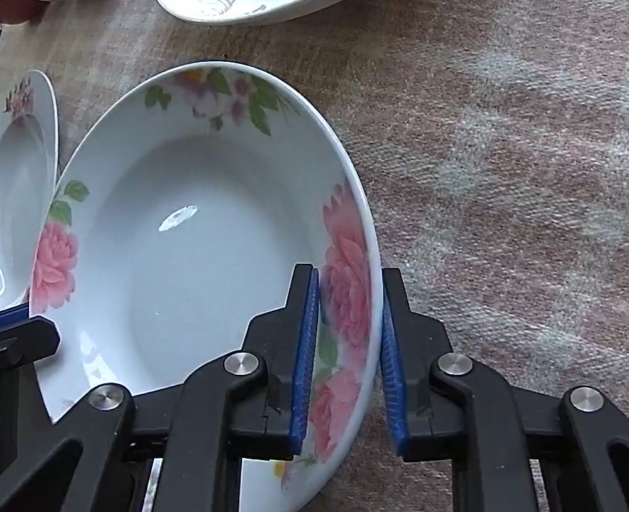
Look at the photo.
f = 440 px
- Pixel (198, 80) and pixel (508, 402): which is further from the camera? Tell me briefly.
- Pixel (198, 80), I'd say.
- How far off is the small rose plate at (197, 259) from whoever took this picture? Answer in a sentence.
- The camera is 174mm from the small rose plate at (197, 259).
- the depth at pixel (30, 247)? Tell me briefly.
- Somewhere near 259mm.
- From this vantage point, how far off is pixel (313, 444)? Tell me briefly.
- Approximately 118mm.
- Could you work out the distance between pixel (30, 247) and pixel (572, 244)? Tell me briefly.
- Straight line: 309mm.
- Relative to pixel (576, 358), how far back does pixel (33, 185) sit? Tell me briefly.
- Close to 151mm.
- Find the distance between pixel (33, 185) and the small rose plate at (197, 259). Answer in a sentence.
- My estimate is 183mm.
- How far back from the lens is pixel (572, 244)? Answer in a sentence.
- I'd say 115mm.
